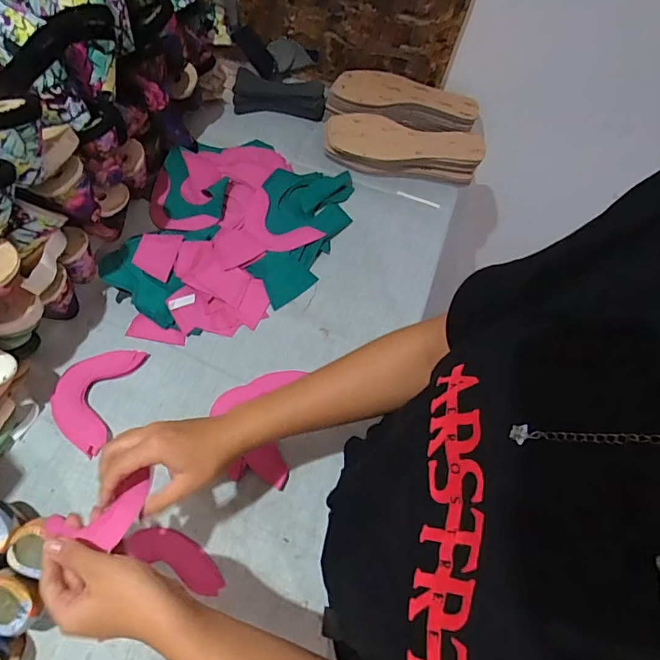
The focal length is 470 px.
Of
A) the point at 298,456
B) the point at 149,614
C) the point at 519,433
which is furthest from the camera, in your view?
the point at 298,456

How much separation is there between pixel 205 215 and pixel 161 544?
45.2cm

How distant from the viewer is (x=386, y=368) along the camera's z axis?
1.383ft

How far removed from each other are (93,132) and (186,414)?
371 millimetres

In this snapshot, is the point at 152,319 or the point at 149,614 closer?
the point at 149,614

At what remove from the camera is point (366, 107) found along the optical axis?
74.9 cm

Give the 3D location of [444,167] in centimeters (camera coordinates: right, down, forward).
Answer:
(17.3, -25.2, 73.4)

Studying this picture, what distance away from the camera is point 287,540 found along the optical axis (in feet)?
1.739

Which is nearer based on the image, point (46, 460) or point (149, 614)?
point (149, 614)

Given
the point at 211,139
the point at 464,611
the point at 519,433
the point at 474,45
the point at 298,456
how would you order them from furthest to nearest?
1. the point at 211,139
2. the point at 474,45
3. the point at 298,456
4. the point at 519,433
5. the point at 464,611

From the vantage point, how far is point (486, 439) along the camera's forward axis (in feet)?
0.793

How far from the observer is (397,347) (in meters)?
0.425

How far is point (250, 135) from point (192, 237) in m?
0.234

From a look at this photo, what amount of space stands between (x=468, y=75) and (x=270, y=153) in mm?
336

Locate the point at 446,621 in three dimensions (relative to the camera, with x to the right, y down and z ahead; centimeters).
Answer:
(4.8, 12.4, 20.7)

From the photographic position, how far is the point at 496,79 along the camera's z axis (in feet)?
2.499

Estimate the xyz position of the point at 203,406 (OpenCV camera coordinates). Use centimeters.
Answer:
(-16.6, 9.9, 59.4)

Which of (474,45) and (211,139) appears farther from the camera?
(211,139)

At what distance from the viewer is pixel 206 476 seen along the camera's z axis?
0.405 metres

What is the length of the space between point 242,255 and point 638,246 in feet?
1.695

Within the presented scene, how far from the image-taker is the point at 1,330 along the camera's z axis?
0.495 meters

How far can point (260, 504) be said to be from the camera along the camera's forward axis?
54.4 centimetres

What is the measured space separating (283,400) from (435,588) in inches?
9.15
